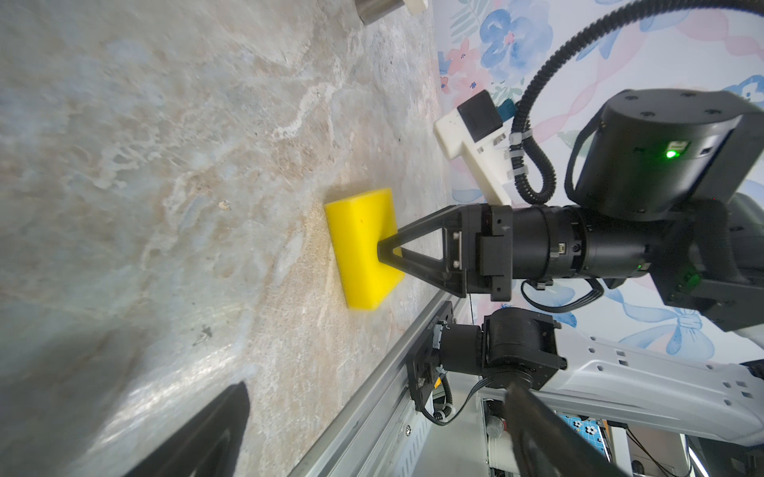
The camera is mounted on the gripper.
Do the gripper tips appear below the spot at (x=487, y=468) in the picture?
no

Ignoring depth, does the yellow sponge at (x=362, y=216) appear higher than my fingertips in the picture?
yes

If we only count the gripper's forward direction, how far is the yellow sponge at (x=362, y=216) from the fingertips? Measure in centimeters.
roughly 14 centimeters

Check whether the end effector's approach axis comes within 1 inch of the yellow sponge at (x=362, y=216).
yes

